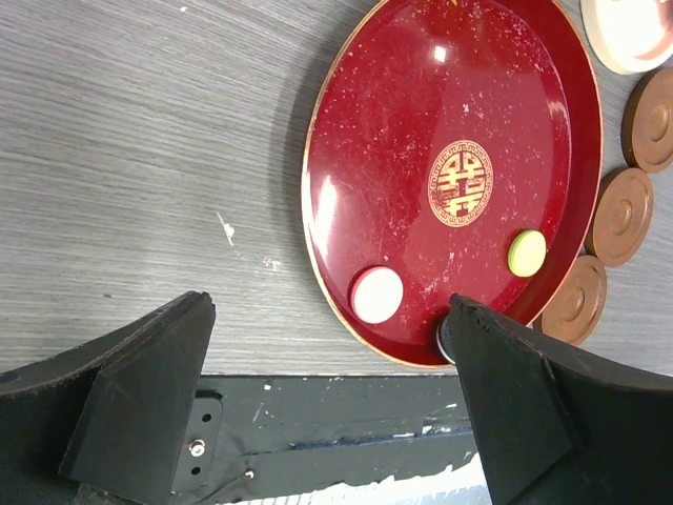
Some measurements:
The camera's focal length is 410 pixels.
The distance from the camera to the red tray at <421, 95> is 300 mm.
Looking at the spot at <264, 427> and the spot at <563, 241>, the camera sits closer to the spot at <264, 427>.
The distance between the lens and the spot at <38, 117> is 206 mm.
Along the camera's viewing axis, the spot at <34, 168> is 210 mm out.
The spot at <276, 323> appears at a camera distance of 293 mm.
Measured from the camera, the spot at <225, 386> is 286 mm away.
